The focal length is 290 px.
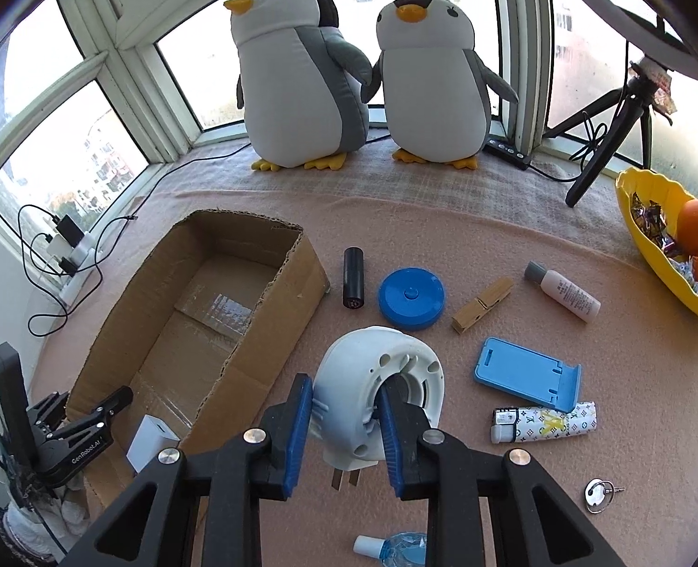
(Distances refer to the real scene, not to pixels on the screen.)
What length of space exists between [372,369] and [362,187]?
0.258m

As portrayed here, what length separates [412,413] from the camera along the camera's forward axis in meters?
0.086

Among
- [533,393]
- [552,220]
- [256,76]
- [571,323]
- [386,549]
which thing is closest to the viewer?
[386,549]

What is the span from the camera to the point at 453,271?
0.228m

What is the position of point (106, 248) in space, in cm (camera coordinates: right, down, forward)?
(-48.7, -8.5, 42.8)

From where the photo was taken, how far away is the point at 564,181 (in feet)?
0.861

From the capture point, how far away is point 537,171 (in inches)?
11.21

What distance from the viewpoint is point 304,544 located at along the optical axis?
129 millimetres

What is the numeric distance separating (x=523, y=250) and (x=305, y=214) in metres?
0.225

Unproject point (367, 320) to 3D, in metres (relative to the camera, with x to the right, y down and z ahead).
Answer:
(0.014, 0.028, 0.219)

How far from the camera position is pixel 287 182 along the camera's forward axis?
1.186ft

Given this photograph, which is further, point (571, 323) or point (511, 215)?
point (511, 215)

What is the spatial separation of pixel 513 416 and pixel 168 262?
0.331 metres

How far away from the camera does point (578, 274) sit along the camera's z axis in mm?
199

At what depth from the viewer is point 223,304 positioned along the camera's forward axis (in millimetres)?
251

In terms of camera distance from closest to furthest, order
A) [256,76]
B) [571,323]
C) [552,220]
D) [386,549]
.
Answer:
[386,549], [571,323], [552,220], [256,76]

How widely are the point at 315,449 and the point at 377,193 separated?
0.258 metres

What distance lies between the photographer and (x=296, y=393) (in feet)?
0.324

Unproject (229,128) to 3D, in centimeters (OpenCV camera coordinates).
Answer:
(-25.7, -34.6, 53.0)

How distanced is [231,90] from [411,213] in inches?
19.08

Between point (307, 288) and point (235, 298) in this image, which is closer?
point (307, 288)

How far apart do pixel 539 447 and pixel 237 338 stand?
245mm
